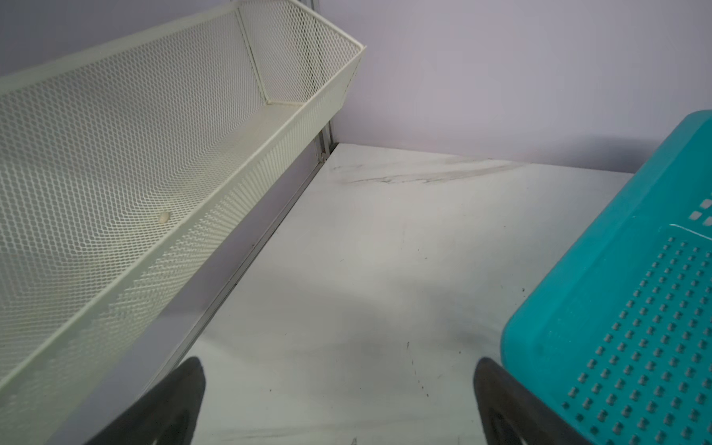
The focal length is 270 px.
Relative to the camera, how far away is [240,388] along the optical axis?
9.38 inches

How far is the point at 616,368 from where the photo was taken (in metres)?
0.22

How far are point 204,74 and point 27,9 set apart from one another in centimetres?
11.2

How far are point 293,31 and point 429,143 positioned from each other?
286 mm

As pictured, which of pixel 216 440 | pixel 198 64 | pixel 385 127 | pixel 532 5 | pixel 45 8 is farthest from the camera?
pixel 385 127

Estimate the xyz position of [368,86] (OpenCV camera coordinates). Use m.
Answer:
(0.019, -0.212, 0.450)

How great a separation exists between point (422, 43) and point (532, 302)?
1.186 ft

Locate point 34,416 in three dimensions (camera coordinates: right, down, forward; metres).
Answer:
(-0.115, 0.065, 0.089)

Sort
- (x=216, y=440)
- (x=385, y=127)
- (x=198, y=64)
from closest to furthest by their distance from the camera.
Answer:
(x=216, y=440) → (x=198, y=64) → (x=385, y=127)

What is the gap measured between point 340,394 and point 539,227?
27.9cm

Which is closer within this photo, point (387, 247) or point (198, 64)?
point (198, 64)

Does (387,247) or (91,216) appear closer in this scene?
(91,216)

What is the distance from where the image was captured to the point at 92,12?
0.603 ft

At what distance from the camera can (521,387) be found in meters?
0.08

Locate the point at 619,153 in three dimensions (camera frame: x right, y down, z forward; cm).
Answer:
(35.4, -8.8, 38.2)

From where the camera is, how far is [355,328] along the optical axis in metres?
0.27

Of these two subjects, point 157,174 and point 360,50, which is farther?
point 360,50

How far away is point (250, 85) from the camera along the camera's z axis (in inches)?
11.62

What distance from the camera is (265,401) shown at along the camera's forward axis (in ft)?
0.76

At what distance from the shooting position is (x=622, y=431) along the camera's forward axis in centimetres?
19.6

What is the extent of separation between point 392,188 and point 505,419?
13.56 inches

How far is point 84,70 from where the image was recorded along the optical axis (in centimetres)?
17.4

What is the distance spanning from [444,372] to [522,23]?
380 mm
